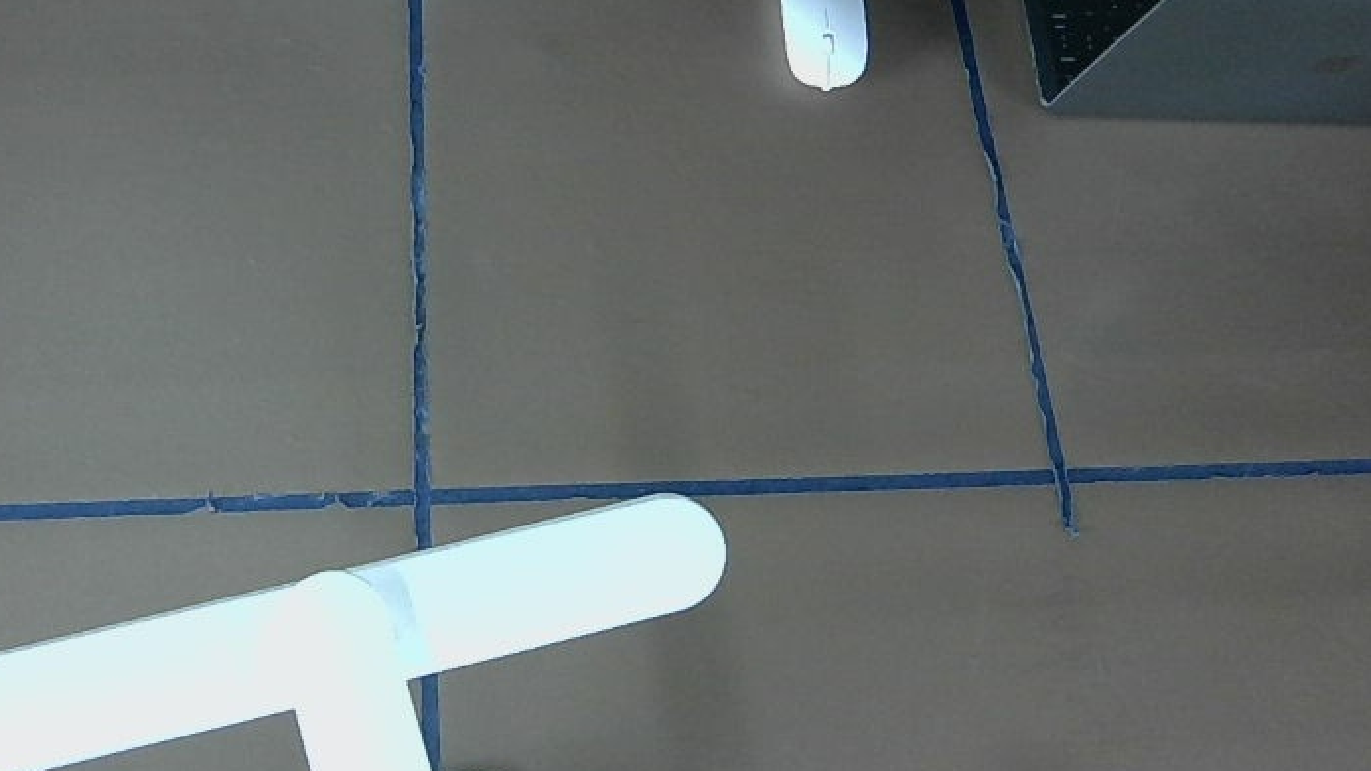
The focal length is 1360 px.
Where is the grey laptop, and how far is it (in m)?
(1186, 0), 0.780 m
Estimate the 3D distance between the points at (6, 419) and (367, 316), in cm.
23.2
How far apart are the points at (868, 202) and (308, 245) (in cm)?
38.2
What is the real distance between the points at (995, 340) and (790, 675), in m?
0.27
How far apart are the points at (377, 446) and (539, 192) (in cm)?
21.1
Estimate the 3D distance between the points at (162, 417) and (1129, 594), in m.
0.60
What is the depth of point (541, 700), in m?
0.79
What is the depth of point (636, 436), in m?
0.85
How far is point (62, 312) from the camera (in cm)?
87.7
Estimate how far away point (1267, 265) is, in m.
0.93
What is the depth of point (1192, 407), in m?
0.88
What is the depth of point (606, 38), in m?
0.98
